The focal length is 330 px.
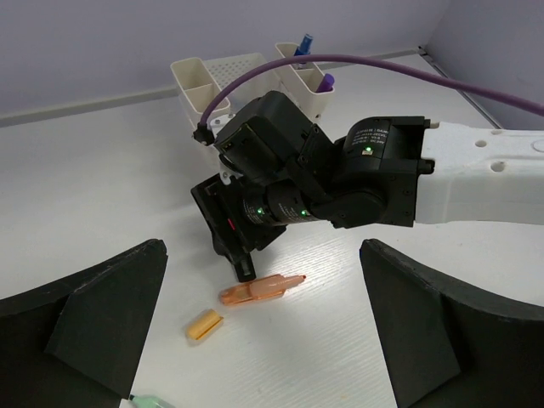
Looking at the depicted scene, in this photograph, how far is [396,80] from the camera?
747mm

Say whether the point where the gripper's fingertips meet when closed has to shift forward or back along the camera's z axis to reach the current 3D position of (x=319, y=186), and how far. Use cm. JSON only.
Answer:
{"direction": "forward", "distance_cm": 10.6}

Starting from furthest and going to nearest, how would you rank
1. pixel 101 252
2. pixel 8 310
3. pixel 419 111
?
pixel 419 111, pixel 101 252, pixel 8 310

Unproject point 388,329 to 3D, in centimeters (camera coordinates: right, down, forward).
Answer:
(4.0, 4.3, 11.7)

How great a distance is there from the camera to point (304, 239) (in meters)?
0.49

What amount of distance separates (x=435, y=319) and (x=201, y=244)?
15.95 inches

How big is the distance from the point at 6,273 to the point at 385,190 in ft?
1.46

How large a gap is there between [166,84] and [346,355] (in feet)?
1.85

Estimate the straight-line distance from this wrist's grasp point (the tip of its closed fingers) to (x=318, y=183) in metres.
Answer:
0.12

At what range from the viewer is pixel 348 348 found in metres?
0.41

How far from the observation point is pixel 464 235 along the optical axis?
1.771 feet

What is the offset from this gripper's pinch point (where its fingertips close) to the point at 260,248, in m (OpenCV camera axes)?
(-0.010, 0.029, 0.230)

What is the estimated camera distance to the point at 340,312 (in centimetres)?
43.9

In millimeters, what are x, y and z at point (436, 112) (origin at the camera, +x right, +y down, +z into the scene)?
(347, -206, 706)

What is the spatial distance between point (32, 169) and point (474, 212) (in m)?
0.56

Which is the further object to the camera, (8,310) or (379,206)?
(379,206)

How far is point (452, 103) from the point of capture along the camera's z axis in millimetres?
733

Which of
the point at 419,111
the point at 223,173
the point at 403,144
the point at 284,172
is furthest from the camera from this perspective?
the point at 419,111

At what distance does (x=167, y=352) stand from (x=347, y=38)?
721mm

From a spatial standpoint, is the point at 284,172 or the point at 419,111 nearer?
the point at 284,172

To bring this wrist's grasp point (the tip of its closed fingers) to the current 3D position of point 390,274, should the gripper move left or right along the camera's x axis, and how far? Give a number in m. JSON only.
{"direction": "right", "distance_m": 0.046}

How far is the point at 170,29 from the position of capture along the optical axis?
1.824 feet

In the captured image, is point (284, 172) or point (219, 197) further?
point (219, 197)

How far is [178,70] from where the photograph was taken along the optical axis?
0.46 metres

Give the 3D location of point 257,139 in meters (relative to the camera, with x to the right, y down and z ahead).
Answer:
(-0.013, -0.052, 0.253)

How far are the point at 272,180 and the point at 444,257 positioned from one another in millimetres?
361

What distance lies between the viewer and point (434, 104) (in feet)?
2.37
